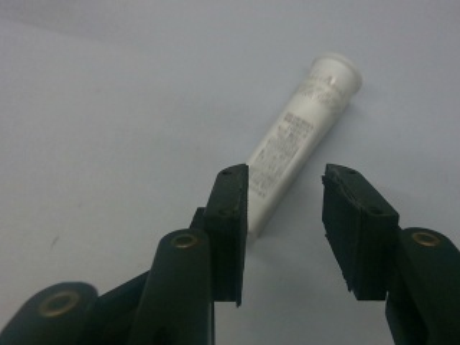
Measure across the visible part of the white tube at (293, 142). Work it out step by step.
Physical size ≈ 2.4 cm
Opposite edges: (271, 127), (311, 155)
Size in the image = √((311 − 271)² + (155 − 127)²) = 49 px
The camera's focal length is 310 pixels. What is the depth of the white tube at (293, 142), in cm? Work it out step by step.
Distance from the camera = focal length × physical size / size in the image = 310 × 2.4 / 49 = 15.2 cm
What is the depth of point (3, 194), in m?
0.151
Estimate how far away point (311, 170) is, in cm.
15.0
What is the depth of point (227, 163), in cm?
15.2
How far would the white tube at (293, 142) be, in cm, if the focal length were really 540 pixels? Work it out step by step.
Distance from the camera = focal length × physical size / size in the image = 540 × 2.4 / 49 = 26.4 cm
